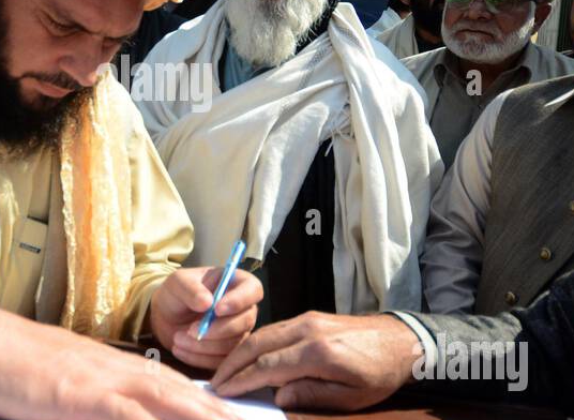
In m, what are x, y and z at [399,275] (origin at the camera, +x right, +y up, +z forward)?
(0.34, -0.20, 2.62)

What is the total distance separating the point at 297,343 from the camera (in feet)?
4.95

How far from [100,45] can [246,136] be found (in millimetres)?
1010

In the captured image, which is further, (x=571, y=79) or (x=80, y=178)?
(x=571, y=79)

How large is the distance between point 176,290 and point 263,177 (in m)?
1.11

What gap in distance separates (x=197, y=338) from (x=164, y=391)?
387 mm

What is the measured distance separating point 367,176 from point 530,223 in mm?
489

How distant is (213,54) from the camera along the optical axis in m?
3.26

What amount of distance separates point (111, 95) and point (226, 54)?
4.60 feet

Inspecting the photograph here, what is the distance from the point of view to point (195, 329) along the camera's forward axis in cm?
162

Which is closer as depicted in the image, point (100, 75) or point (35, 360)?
point (35, 360)

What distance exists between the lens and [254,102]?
2893mm

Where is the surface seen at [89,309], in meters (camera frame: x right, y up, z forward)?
(-0.43, -0.21, 1.73)

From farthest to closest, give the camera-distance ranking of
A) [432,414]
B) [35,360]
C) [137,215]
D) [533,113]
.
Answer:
[533,113], [137,215], [432,414], [35,360]

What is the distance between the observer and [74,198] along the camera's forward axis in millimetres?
1772

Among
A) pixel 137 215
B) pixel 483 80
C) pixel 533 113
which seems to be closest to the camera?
pixel 137 215

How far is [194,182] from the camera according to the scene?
9.18 ft

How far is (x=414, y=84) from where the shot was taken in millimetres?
3036

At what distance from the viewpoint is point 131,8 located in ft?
6.01

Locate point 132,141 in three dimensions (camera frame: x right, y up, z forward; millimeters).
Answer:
(-401, 175, 2066)

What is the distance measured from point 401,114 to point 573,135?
1.79ft

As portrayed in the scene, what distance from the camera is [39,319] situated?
1.73 metres

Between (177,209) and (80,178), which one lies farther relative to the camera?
(177,209)
